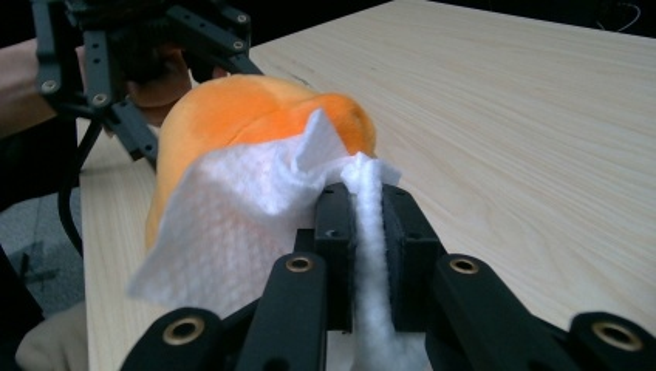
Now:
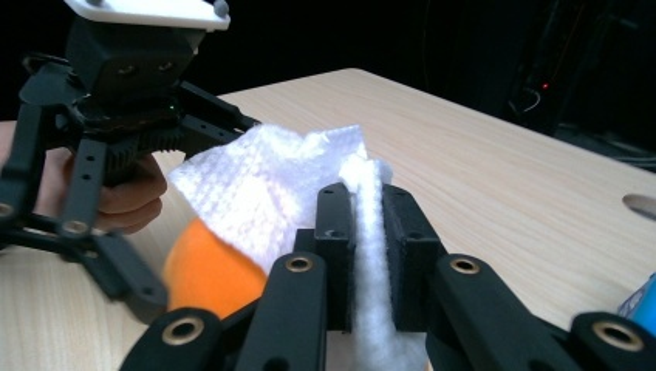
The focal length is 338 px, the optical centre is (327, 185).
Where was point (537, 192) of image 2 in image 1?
[638, 101]
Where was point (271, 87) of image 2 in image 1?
[317, 28]
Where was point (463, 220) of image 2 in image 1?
[538, 138]
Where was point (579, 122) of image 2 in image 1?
out of view
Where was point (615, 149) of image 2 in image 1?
out of view
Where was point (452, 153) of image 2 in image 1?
[524, 71]
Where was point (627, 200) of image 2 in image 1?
out of view
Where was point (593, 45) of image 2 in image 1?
out of view
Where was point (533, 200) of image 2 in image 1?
[631, 110]
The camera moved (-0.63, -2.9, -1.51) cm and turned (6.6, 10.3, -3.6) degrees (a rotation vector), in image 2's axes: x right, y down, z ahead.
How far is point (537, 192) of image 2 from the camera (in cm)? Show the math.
Match in image 1: (638, 101)
Lens distortion: small
Without the rotation = (638, 101) rotated by (-6.6, -10.3, 3.6) degrees = (540, 164)
Parallax in y = 164 - 192 = -28 px
Pixels from centre = 164 - 185 = -21 px
Depth = (focal length * move down - pixels from centre * move ahead) / parallax = (338 * (-2.9) - (-21) * (-1.51)) / (-28) = (-980.2 - 31.71) / (-28) = -1011.91 / (-28) = 36.1 cm
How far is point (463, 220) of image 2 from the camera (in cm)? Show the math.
Match in image 1: (538, 138)
Lens distortion: small
Without the rotation = (538, 138) rotated by (-6.6, -10.3, 3.6) degrees = (461, 190)
Parallax in y = 190 - 220 = -30 px
Pixels from centre = 190 - 185 = 5 px
Depth = (focal length * move down - pixels from centre * move ahead) / parallax = (338 * (-2.9) - 5 * (-1.51)) / (-30) = (-980.2 - (-7.55)) / (-30) = -972.65 / (-30) = 32.4 cm
